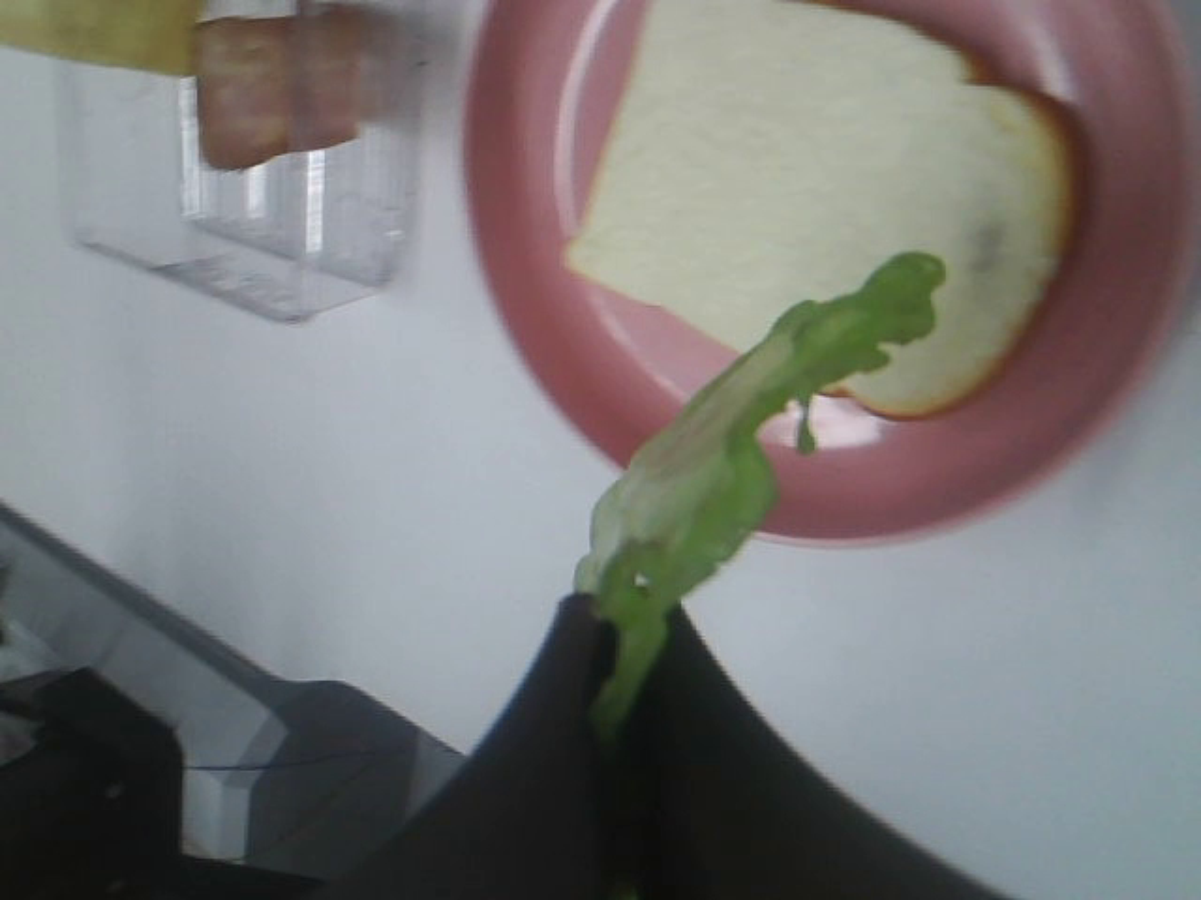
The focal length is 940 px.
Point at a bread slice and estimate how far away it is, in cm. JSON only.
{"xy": [798, 141], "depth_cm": 25.8}
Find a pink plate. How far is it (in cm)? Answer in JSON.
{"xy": [620, 364], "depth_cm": 31.8}
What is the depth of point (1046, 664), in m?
0.282
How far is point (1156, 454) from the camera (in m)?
0.256
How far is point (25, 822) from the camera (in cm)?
46.0
